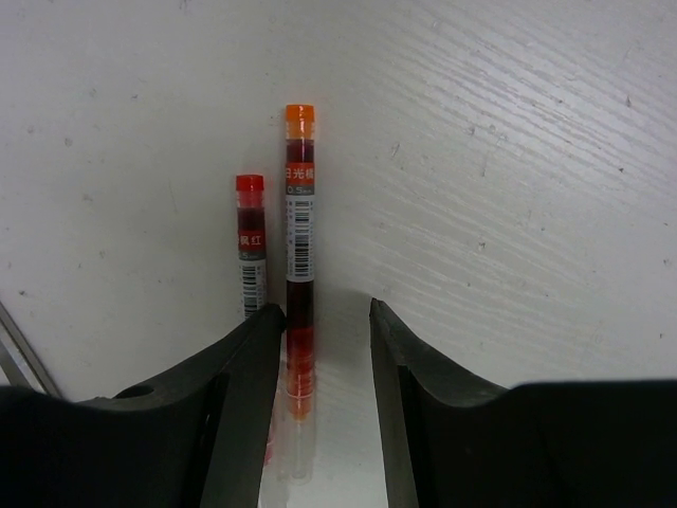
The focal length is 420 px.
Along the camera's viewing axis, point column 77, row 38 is 13 centimetres out.
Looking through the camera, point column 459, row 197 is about 14 centimetres away.
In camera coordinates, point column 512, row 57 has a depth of 13 centimetres.
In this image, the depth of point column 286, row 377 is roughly 16 centimetres.
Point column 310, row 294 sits 15 centimetres from the camera.
